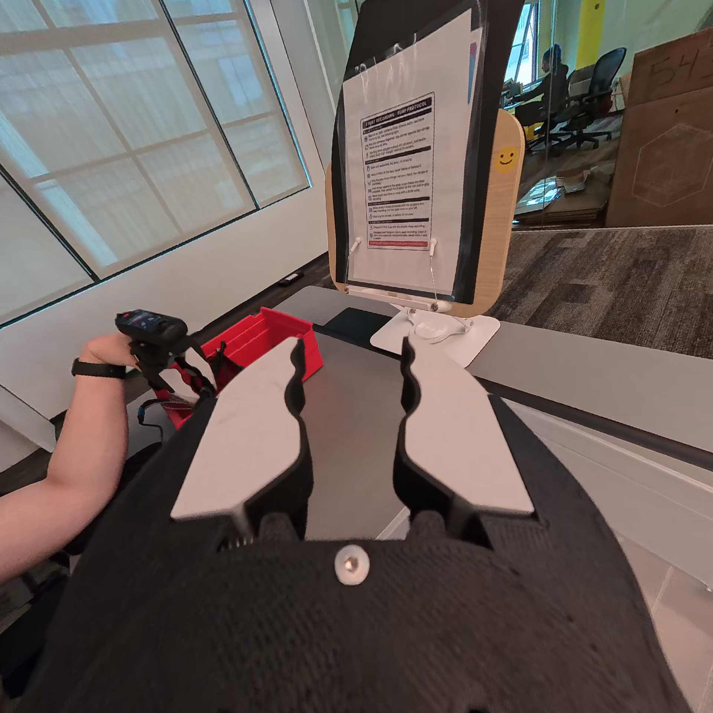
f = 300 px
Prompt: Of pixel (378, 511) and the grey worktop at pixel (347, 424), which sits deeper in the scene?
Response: The grey worktop at pixel (347, 424) is further away.

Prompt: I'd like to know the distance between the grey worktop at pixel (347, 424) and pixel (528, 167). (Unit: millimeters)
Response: Roughly 5165mm in a straight line.

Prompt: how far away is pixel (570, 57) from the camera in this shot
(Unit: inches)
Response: Close to 192.3in.

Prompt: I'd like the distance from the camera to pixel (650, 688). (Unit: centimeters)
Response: Its depth is about 4.1cm.

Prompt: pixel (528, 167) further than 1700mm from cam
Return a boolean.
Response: True

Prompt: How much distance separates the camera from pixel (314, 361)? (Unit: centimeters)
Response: 61.0cm from the camera.

